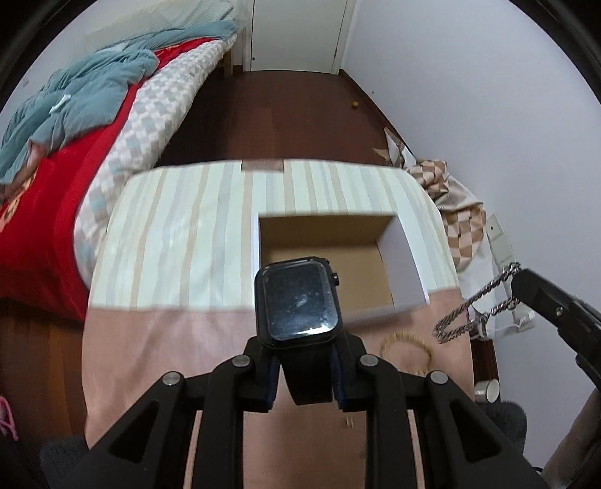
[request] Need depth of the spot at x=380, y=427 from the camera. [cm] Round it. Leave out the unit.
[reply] 5
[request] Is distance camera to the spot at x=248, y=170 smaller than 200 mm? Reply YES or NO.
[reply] NO
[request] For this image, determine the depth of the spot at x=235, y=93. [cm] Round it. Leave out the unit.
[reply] 140
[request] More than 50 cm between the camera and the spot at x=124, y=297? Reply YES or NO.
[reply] NO
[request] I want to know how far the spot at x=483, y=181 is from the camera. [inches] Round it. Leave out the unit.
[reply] 26
